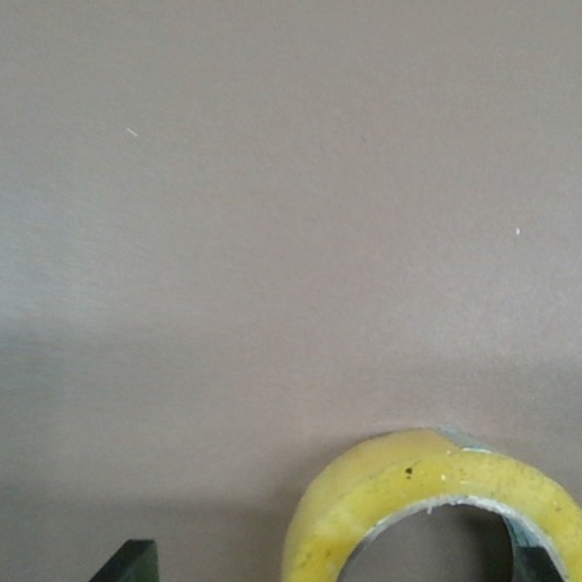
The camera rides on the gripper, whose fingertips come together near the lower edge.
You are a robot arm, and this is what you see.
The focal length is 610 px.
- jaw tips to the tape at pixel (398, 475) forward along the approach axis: 2.0 cm
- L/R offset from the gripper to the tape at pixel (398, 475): 1.7 cm to the right
